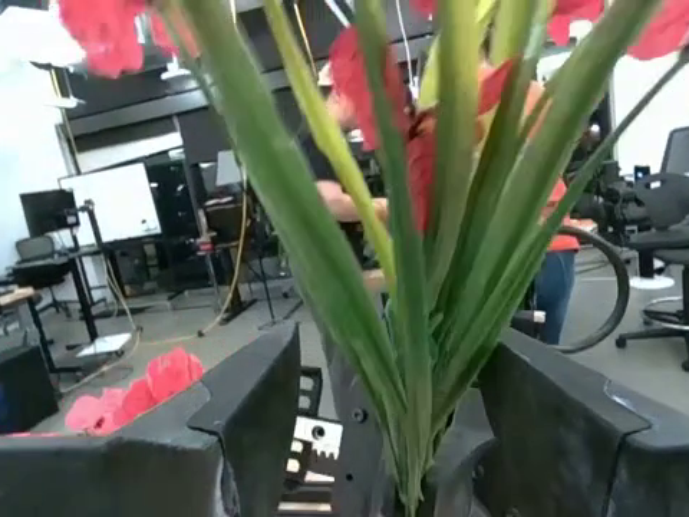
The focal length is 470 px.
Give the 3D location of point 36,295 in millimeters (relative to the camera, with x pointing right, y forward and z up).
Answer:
(-2165, 3238, -257)

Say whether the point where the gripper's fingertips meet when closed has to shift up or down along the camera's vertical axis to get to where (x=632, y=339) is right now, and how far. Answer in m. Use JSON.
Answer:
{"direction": "down", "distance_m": 0.445}

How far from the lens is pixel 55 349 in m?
3.957

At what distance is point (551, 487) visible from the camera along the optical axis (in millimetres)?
73

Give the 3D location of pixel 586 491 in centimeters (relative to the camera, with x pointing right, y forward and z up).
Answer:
(3.4, 6.5, -3.3)

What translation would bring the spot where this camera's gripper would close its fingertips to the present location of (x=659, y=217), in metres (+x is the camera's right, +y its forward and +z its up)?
(1.718, 2.420, 0.244)

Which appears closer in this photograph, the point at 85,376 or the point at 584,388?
the point at 584,388

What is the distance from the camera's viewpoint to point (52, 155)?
491.6cm

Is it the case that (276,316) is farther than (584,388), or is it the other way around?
(276,316)

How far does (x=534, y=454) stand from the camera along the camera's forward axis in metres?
0.078

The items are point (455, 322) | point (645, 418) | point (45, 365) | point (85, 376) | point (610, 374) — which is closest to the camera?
point (645, 418)

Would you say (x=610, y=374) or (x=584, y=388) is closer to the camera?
(x=584, y=388)

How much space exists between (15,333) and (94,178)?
2.266m

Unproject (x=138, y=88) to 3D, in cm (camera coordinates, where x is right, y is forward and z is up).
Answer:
(-216.3, 486.6, 178.5)

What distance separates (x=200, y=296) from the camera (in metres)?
5.233

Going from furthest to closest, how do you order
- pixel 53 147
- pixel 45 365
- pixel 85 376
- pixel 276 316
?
1. pixel 53 147
2. pixel 276 316
3. pixel 85 376
4. pixel 45 365

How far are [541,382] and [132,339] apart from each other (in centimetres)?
459.7

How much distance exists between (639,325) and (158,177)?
447.1 centimetres

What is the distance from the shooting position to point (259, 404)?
0.072 meters

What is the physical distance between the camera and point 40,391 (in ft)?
9.787

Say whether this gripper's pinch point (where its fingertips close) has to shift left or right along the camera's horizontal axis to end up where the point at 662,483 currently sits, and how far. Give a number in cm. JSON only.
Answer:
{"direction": "right", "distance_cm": 2.5}

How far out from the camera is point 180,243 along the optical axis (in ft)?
16.520

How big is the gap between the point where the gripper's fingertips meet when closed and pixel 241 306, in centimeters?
468.3

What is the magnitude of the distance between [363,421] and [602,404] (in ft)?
0.429

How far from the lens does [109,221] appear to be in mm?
4989

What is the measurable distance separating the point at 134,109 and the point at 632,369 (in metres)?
4.971

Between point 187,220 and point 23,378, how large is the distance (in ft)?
7.801
